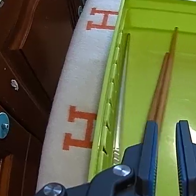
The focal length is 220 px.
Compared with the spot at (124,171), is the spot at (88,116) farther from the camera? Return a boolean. true
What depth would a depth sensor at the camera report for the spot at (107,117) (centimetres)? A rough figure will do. 18 centimeters from the camera.
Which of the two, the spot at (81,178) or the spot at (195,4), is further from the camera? Farther: the spot at (195,4)
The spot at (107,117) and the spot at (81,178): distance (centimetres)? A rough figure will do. I'd say 6 centimeters.
